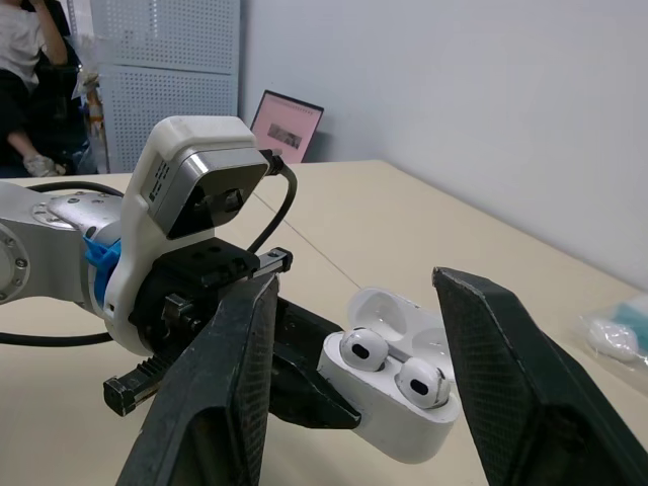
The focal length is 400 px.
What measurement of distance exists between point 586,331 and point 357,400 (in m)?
0.42

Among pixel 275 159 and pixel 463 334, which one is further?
pixel 275 159

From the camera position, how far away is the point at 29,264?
0.20 metres

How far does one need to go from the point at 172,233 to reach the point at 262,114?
49.66 inches

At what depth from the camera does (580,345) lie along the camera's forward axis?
1.413 feet

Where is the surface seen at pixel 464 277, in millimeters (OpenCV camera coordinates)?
(32, 8, 93)

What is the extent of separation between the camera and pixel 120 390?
0.15 m

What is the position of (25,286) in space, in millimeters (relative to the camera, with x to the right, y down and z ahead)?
(-158, 22, 207)

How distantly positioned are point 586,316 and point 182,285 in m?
0.49

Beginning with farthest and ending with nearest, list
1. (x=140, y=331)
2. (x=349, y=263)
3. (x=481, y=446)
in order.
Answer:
(x=349, y=263) → (x=140, y=331) → (x=481, y=446)

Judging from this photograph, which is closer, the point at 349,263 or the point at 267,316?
the point at 267,316

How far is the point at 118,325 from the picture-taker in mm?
172

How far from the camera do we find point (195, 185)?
0.472ft

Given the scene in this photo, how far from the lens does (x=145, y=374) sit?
160mm

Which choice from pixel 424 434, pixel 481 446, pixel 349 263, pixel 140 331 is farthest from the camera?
pixel 349 263

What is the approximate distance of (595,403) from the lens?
60 mm

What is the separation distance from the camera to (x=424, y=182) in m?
0.88

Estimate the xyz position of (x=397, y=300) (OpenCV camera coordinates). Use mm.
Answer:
(27, 21, 151)

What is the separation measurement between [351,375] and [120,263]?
110 millimetres

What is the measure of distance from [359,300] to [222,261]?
6.6cm

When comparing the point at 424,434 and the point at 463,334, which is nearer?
the point at 463,334

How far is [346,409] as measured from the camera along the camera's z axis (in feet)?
0.45

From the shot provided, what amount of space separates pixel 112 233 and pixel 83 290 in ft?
0.13
